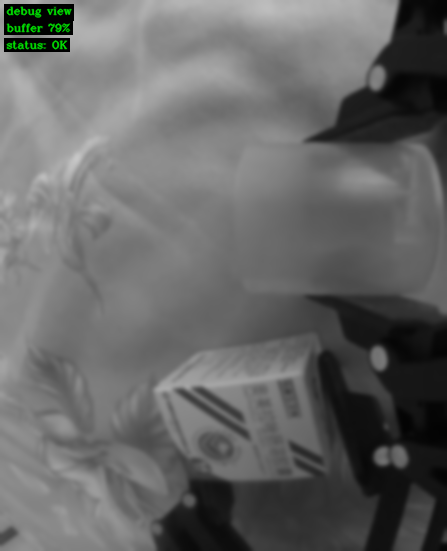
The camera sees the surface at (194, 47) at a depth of 4.4 inches.
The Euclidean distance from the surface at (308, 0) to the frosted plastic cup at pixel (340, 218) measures 3.5 inches.
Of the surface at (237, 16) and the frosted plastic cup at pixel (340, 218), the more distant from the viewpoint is the surface at (237, 16).
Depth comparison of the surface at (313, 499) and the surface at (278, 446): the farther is the surface at (313, 499).
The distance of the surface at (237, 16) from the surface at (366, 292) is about 4.4 inches.
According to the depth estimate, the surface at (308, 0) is 3.7 inches from the camera.
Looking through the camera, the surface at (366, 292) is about 3.5 inches away.
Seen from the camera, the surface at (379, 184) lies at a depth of 3.0 inches.
